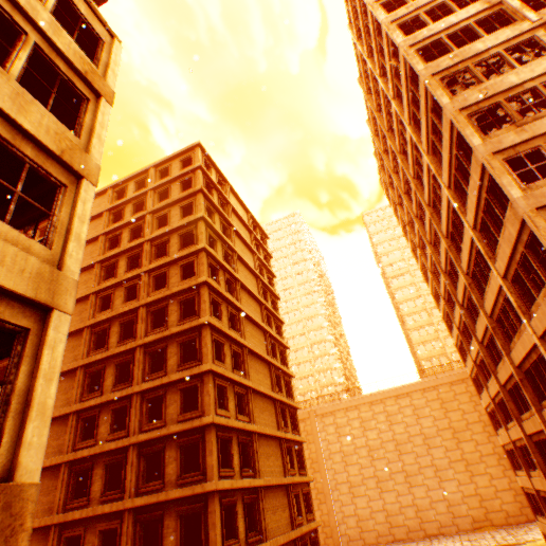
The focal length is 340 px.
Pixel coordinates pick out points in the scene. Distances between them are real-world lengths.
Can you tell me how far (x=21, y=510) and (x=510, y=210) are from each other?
15.3 m

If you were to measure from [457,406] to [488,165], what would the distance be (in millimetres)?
45027

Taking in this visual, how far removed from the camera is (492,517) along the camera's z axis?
132ft

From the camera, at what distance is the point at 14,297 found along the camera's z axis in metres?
4.87

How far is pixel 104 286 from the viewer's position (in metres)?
26.8

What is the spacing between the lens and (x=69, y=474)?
66.0 feet

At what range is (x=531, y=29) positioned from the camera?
50.3ft

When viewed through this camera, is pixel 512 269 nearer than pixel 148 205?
Yes

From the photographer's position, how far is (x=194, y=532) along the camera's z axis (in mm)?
20475

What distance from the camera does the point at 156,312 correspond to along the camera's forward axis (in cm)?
2383

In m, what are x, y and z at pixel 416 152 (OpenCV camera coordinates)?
(9.86, -8.22, 23.21)

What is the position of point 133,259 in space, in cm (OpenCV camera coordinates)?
(-1179, -109, 2914)

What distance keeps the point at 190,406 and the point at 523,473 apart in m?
25.1

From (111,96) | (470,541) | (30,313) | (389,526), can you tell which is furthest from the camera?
(389,526)

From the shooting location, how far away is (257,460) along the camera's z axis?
2103 cm

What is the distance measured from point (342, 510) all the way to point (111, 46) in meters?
56.1

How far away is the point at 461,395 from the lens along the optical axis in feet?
156

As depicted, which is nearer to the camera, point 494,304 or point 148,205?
point 494,304

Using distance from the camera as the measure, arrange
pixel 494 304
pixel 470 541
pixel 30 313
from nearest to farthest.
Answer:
pixel 30 313, pixel 494 304, pixel 470 541

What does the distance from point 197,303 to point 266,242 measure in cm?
2132

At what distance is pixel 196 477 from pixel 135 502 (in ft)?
11.5

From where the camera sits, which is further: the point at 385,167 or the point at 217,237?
the point at 385,167

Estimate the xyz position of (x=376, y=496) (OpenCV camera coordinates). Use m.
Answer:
(14.34, 31.08, 45.82)
